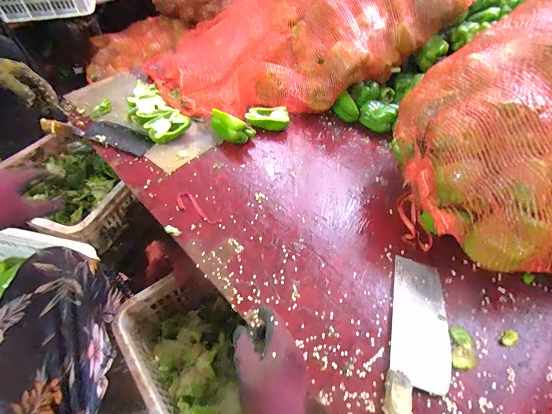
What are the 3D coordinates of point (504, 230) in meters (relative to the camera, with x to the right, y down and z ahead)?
(0.335, 0.034, 0.444)

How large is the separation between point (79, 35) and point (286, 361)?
2.236m

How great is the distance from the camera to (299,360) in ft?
1.159

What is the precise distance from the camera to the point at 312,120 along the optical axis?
32.04 inches

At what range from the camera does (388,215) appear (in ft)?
2.020

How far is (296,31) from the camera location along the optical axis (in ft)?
2.963

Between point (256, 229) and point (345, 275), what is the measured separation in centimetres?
18.1

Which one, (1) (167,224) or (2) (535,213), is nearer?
(2) (535,213)

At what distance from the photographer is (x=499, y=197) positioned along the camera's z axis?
440 millimetres

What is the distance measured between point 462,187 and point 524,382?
298 millimetres

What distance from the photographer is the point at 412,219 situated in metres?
0.608

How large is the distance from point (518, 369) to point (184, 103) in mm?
893

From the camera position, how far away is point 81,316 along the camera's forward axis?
0.408 metres

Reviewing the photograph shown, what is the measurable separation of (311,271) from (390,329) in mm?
151

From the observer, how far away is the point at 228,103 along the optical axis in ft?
2.466

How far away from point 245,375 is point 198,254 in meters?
0.245

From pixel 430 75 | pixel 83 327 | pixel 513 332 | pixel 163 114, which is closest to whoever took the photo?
pixel 83 327

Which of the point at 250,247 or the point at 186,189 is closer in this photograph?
the point at 250,247

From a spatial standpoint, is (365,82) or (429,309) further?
(365,82)

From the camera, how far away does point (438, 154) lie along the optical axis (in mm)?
476

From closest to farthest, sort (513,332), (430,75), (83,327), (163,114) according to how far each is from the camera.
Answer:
(83,327) < (513,332) < (430,75) < (163,114)

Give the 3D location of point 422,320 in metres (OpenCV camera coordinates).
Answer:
(0.236, 0.182, 0.488)

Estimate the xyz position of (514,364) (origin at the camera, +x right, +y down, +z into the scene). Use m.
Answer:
(0.361, 0.237, 0.457)
